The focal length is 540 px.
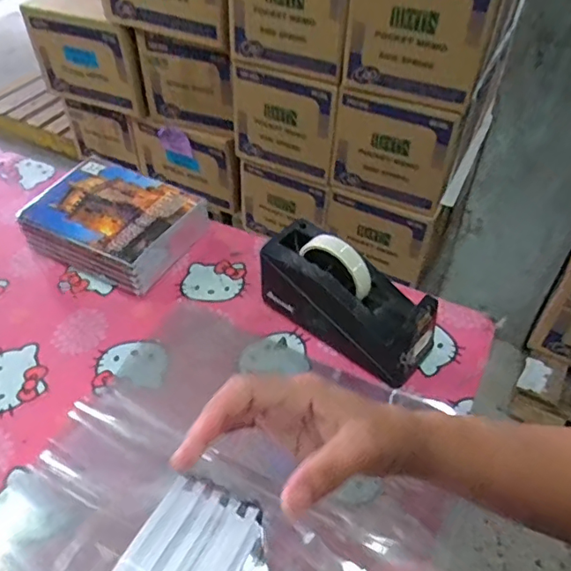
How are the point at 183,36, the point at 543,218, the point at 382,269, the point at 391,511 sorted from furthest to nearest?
the point at 382,269 > the point at 183,36 > the point at 543,218 > the point at 391,511

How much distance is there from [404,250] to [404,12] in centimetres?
64.6

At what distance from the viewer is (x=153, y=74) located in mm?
1660

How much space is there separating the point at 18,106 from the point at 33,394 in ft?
7.08

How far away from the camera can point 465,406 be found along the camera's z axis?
1.874 ft

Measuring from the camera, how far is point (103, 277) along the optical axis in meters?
0.69

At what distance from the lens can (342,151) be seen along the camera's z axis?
1.43m

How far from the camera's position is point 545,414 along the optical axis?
1.39 metres

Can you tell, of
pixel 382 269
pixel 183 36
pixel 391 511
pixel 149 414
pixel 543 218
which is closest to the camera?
pixel 391 511

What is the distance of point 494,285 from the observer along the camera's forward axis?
156.5 cm

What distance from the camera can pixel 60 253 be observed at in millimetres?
701

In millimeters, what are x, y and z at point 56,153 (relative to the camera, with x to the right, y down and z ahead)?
(-1005, -579, 2356)

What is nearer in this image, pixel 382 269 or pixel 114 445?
pixel 114 445

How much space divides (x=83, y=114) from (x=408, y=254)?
49.73 inches

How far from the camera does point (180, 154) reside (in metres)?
1.83

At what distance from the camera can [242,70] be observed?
1.43m

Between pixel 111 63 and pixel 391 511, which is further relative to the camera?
pixel 111 63

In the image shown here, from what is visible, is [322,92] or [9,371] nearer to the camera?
[9,371]

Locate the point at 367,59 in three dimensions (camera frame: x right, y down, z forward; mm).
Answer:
(192, -527, 1250)

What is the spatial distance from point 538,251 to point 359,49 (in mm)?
668

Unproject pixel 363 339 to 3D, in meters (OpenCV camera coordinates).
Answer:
(0.083, 0.058, 0.570)

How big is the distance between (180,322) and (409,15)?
2.900 ft

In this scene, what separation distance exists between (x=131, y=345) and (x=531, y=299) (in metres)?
1.24
